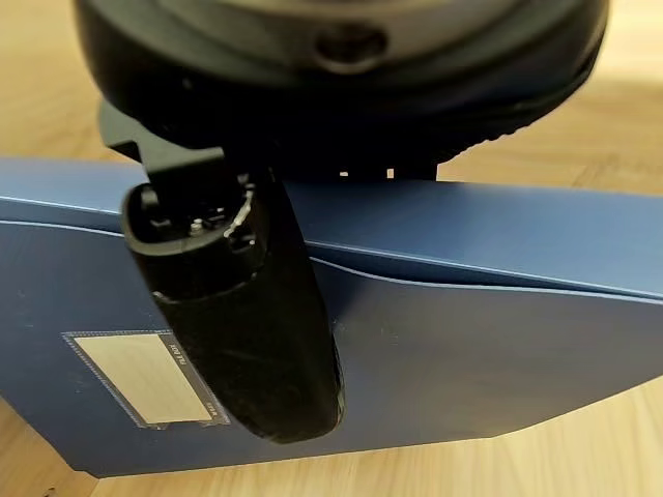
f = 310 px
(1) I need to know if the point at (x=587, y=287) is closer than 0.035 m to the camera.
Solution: Nope
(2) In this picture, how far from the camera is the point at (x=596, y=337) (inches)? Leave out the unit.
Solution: 4
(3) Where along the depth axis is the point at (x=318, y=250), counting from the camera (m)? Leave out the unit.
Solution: 0.08
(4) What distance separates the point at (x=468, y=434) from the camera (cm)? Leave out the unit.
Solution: 19
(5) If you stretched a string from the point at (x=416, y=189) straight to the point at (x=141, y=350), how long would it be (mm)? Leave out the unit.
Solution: 119
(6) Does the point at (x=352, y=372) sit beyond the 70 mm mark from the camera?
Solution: Yep
